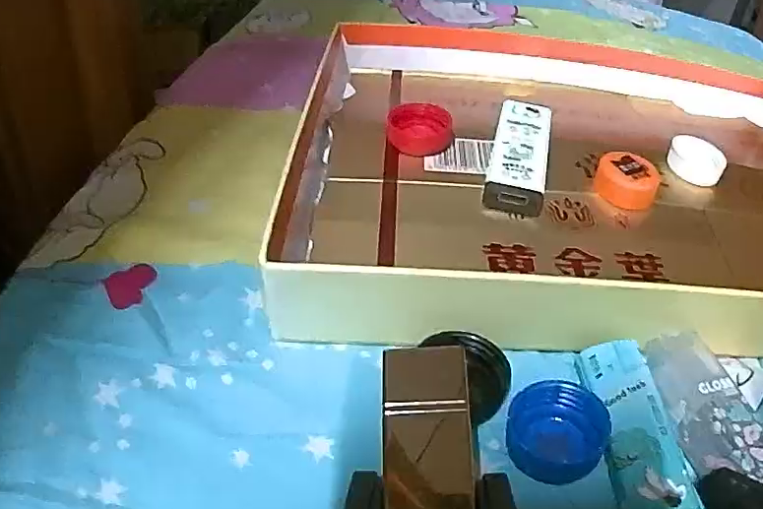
camera range to the blue cap located at column 557, row 426 ... 17 cm
width across the blue cap located at column 557, row 426 ... 3 cm
lens-to-red cap located at column 415, row 128 distance ... 27 cm
